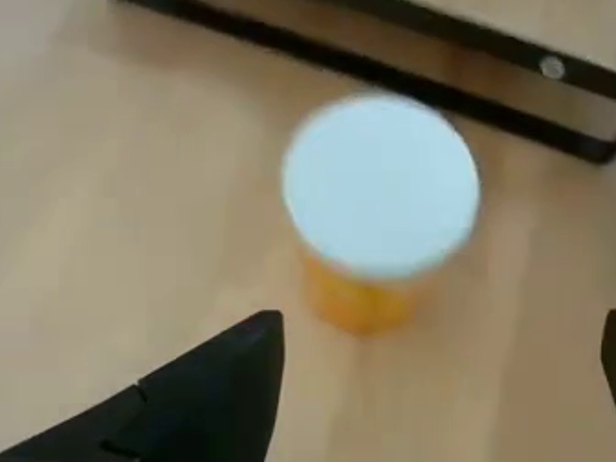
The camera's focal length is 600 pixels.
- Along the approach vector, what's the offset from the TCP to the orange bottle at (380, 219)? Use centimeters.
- ~2.9cm
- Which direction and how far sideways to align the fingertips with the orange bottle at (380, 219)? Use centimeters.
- 1.2cm left
